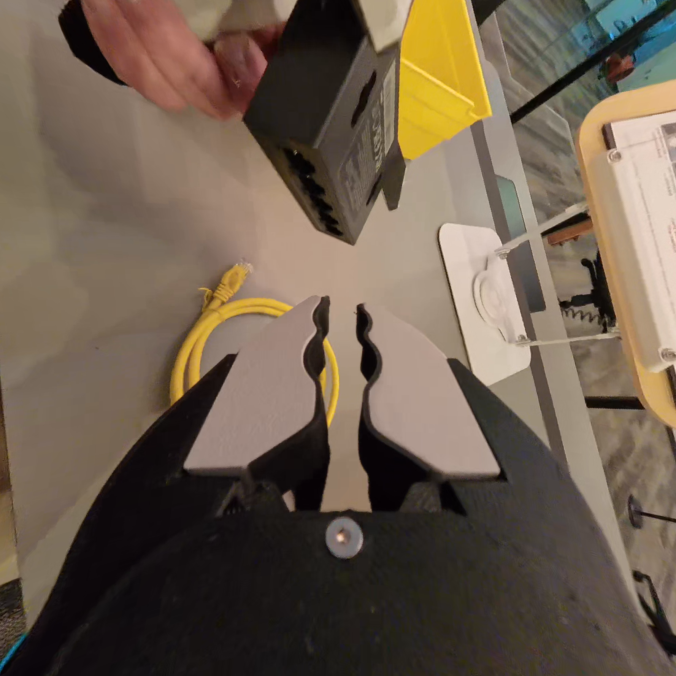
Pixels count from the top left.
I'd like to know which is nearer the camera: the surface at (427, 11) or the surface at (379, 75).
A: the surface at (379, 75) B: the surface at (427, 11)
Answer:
A: the surface at (379, 75)
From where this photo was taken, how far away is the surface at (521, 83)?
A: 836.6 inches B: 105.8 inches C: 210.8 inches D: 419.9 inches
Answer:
B: 105.8 inches
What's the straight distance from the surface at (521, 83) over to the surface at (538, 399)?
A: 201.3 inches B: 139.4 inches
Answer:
B: 139.4 inches
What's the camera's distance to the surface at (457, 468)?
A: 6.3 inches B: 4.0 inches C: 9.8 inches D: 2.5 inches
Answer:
D: 2.5 inches
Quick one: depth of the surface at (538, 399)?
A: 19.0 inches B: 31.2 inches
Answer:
A: 19.0 inches
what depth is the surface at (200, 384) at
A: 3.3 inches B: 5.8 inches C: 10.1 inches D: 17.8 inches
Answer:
A: 3.3 inches
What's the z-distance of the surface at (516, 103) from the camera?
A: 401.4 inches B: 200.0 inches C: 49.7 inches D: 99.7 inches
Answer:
D: 99.7 inches
